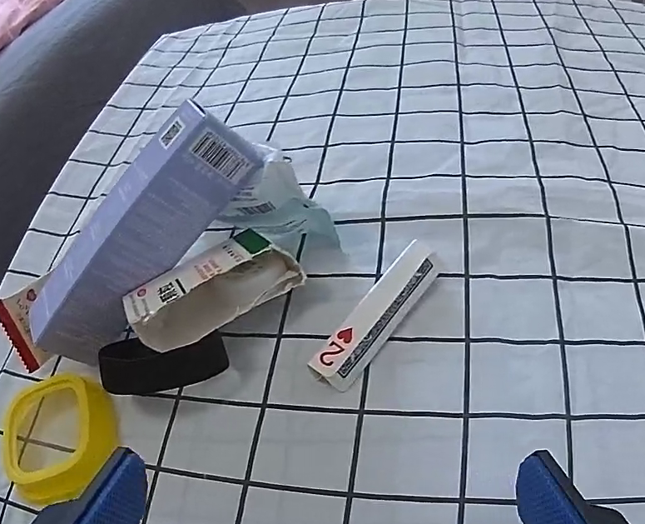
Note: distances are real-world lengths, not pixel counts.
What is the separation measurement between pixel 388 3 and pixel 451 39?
117 mm

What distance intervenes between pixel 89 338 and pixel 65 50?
0.66m

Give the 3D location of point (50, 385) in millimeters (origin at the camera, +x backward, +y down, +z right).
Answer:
(-246, 64, -149)

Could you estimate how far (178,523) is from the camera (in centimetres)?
20.1

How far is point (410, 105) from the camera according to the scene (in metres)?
0.37

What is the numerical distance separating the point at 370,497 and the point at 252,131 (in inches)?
11.32

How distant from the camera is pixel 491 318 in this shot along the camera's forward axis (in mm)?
239

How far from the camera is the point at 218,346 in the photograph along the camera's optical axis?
0.24 m

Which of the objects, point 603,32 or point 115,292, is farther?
point 603,32

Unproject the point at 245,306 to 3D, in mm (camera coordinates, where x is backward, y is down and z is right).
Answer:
(-246, 21, -38)

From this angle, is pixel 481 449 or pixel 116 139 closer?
pixel 481 449

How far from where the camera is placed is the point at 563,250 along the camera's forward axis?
253 millimetres

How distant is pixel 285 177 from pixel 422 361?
0.11m

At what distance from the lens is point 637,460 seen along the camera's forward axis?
0.579 feet

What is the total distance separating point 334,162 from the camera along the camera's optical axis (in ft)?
1.11

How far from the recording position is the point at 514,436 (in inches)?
7.79

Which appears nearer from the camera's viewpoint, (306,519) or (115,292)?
(306,519)
